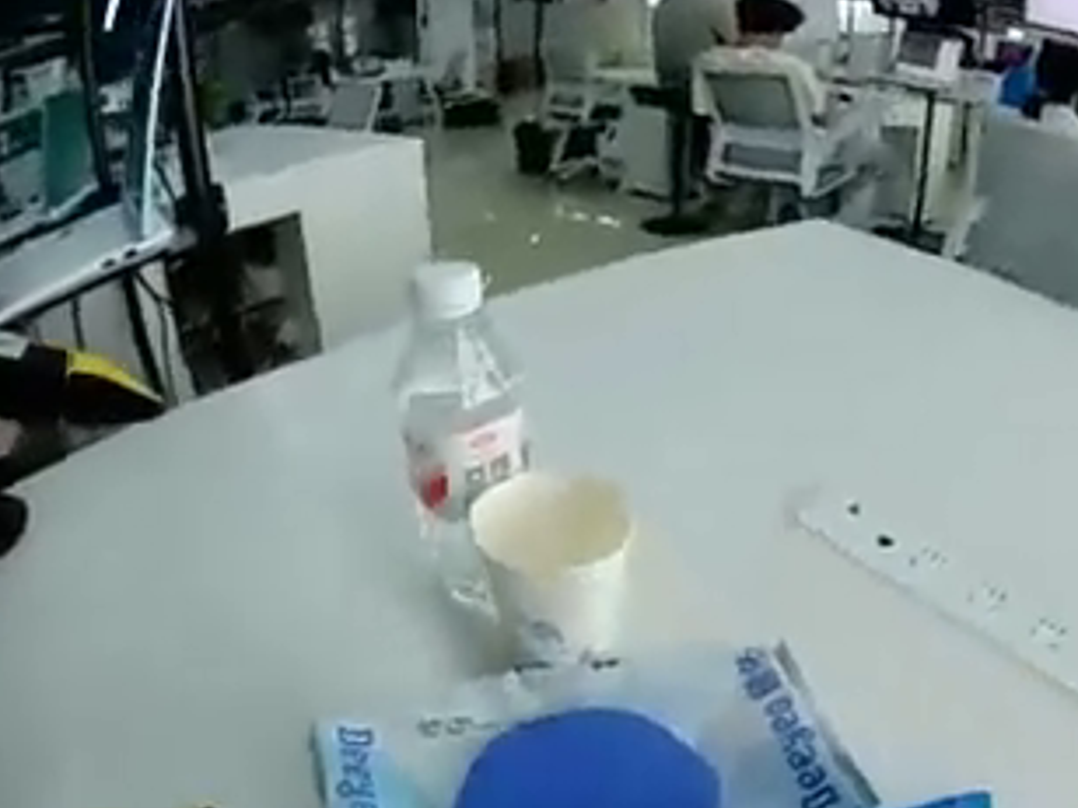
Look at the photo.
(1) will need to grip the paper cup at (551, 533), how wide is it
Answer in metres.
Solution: The physical width of the paper cup at (551, 533) comes out to 0.057 metres.
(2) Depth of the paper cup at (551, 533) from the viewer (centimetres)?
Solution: The range from the camera to the paper cup at (551, 533) is 33.8 centimetres.
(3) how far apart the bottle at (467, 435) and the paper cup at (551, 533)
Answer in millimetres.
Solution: The Euclidean distance from the bottle at (467, 435) to the paper cup at (551, 533) measures 59 millimetres.
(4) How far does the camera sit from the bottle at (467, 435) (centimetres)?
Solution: From the viewpoint of this photo, the bottle at (467, 435) is 33.3 centimetres away.
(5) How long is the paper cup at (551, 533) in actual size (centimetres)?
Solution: Measured end to end, the paper cup at (551, 533) is approximately 8.9 centimetres.
